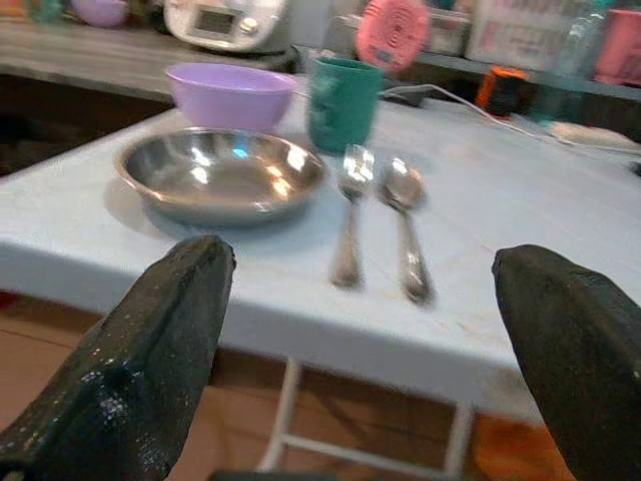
Point x=331, y=177 or point x=466, y=239, farther from camera? Point x=331, y=177.
Could you check which is nearer to the camera, the metal plate at x=222, y=171 or point x=234, y=230? Point x=234, y=230.
What distance separates point x=389, y=305 from the camera? ~9.5in.
